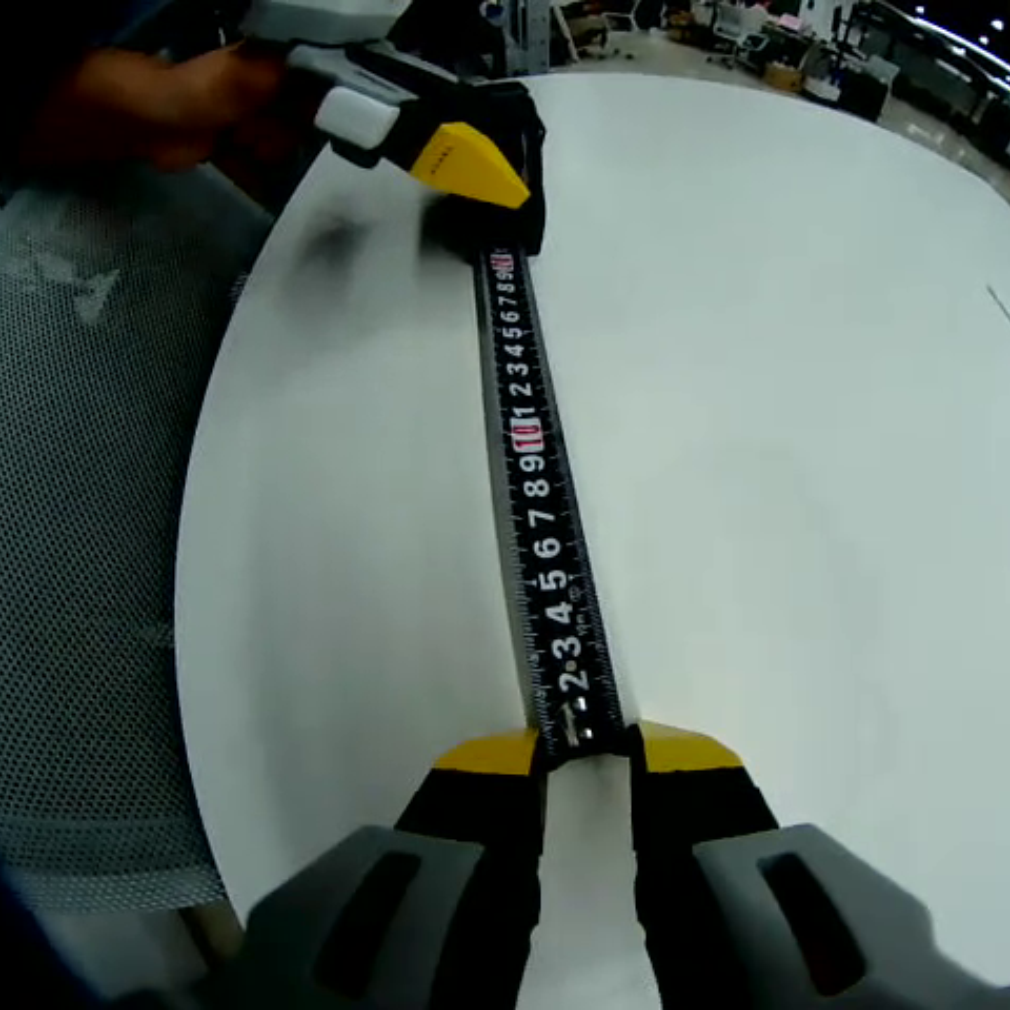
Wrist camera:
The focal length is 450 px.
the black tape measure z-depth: 12.5 cm
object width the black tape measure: 2.4 cm
